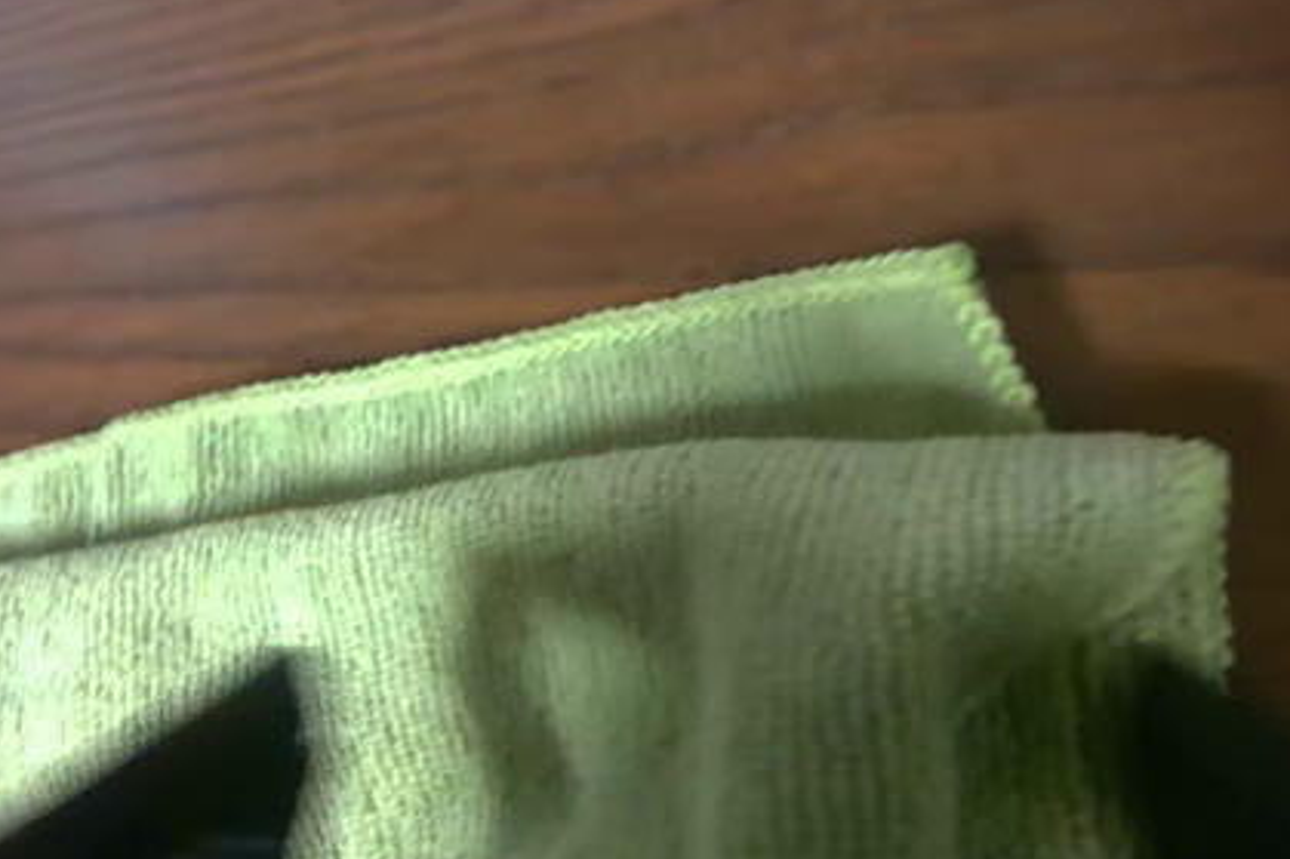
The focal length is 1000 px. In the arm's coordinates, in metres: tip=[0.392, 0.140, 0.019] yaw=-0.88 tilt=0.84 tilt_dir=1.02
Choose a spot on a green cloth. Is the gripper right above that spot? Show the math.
Green cloth: at (697, 574)
Going straight down, the gripper lands at: (703, 725)
Gap right in the image ≈ -0.002 m
Gap up in the image ≈ 0.015 m
Image right, in the arm's axes = (cos(yaw), sin(yaw)) = (cos(-0.88), sin(-0.88)) = (0.637, -0.771)
Image up, in the arm's axes = (-sin(yaw), cos(yaw)) = (0.771, 0.637)
Move = gap right × image right + gap up × image up = -0.002 × (0.637, -0.771) + 0.015 × (0.771, 0.637) = (0.010, 0.011) m
New position = tip + move = (0.392, 0.140) + (0.010, 0.011) = (0.402, 0.151) m
Distance to move = √(0.010² + 0.011²) = 0.015 m
Lined up (within 0.02 m)? 0.015 < 0.02, so yes
